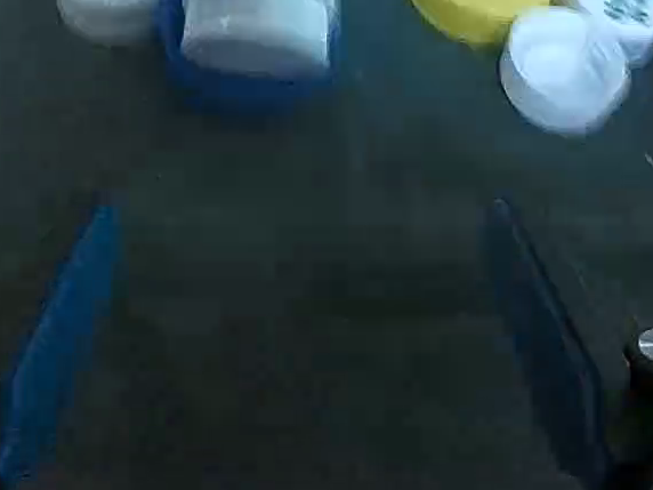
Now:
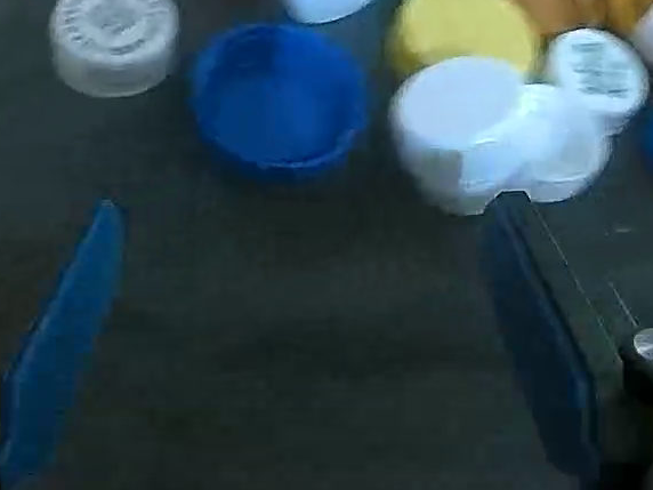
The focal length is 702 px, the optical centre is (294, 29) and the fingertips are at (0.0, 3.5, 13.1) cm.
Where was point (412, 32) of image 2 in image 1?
out of view
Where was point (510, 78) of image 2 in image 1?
[531, 5]
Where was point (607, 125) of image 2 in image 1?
[634, 51]
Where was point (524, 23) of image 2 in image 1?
out of view
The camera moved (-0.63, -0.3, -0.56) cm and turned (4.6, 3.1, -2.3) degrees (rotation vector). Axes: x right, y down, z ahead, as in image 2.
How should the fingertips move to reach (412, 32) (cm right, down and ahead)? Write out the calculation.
In image 1: out of view, so can't triangulate
Estimated depth ≈ 17.9 cm
Right of the camera = (x − centre x) × depth ÷ focal length = (412 − 294) × 17.9 ÷ 702 = 3.0 cm
Down from the camera = (y − centre y) × depth ÷ focal length = (32 − 29) × 17.9 ÷ 702 = 0.1 cm
Offset = (right, down, depth) − fingertips = (3.0, 0.1, 17.9) − (0.0, 3.5, 13.1) = (3.0, -3.4, 4.8) cm
If I closed now, would that point be between the fingertips? no
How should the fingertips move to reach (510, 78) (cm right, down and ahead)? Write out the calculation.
In image 1: (531, 5)
Lens distortion: too large to triangulate
Estimated depth ≈ 16.8 cm
Right of the camera ≈ 5.4 cm
Down from the camera ≈ 1.2 cm
Offset = (right, down, depth) − fingertips = (5.4, 1.2, 16.8) − (0.0, 3.5, 13.1) = (5.4, -2.3, 3.7) cm
If I closed now, would that point be between the fingertips? no
